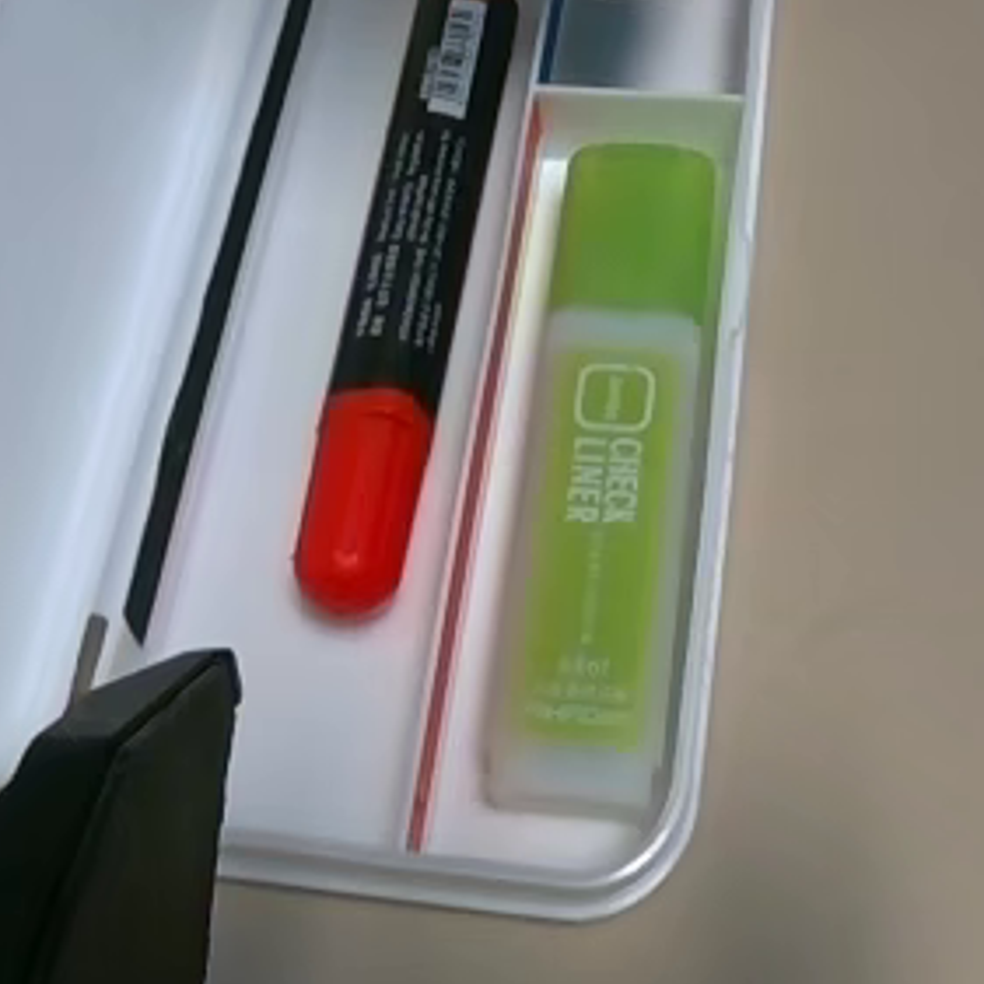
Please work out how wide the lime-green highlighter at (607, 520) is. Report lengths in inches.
1.0 inches
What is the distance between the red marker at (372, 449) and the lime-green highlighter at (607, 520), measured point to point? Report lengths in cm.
3.6 centimeters
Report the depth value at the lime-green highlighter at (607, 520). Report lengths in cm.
20.1 centimeters
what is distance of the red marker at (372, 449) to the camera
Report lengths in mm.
205 millimeters
